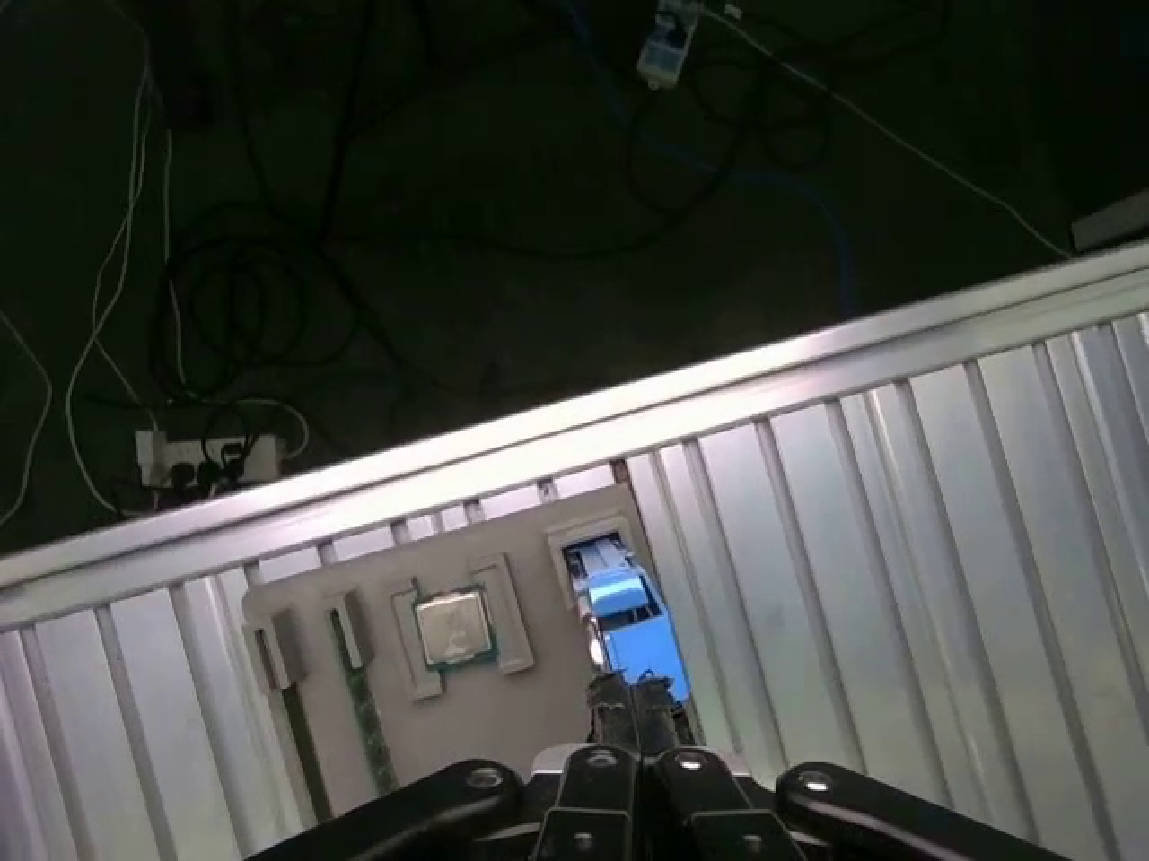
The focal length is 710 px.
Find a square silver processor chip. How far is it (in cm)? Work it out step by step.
Pixel: (453, 619)
Edges: (446, 593), (461, 662)
Apparent size = sqrt((461 - 446)^2 + (662 - 593)^2) = 71 px
True size ≈ 3.5 cm
Depth = focal length * true size / apparent size = 710 * 3.5 / 71 = 35.0 cm
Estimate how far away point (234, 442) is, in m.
1.159
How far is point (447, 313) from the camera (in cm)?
118.8
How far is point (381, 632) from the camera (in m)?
0.354
